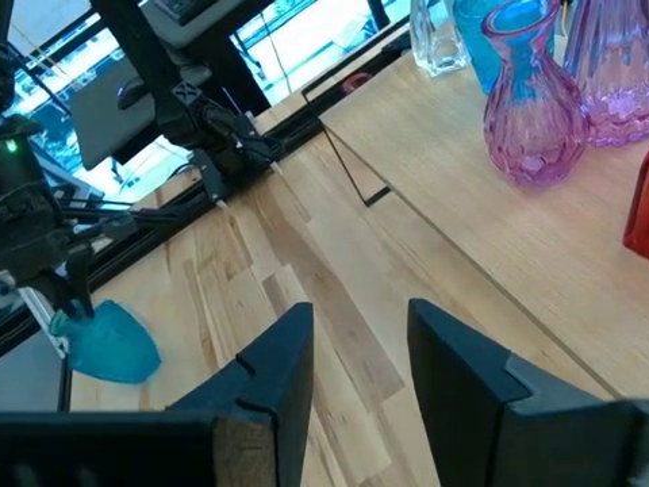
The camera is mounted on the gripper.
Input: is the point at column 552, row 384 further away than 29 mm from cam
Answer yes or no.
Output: yes
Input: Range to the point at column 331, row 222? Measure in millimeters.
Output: I'd estimate 584 mm.
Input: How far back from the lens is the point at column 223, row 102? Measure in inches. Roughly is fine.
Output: About 41 in from the camera.
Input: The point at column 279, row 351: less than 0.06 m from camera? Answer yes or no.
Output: no
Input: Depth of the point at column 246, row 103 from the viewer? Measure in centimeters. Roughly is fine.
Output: About 108 cm.
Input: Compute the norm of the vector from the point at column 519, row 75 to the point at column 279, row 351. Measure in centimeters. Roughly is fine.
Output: I get 23 cm.
